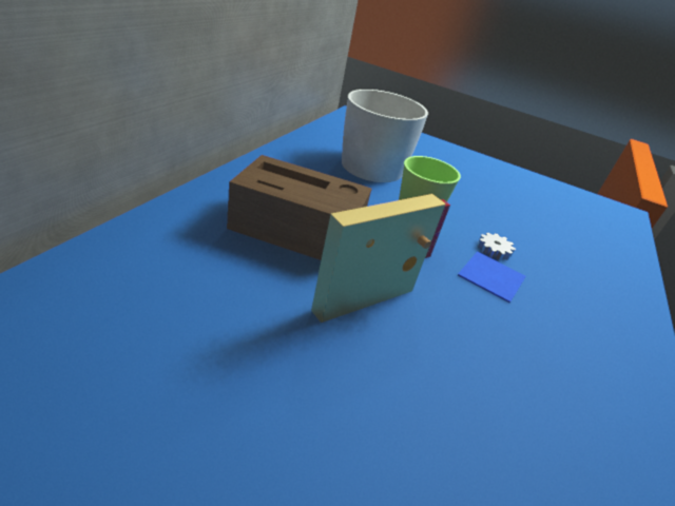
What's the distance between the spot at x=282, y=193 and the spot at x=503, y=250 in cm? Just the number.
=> 36.7
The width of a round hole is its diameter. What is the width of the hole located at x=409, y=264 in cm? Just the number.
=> 2.4
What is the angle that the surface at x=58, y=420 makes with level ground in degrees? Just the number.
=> 0
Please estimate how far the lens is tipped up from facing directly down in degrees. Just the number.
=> 54
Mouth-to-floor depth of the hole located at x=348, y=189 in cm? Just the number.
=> 0.6
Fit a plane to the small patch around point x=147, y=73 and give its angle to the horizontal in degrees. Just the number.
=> 90
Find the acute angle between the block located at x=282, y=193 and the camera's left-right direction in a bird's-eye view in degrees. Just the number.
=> 17
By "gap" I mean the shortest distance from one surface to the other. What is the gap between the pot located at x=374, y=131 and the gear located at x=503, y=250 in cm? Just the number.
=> 21.0
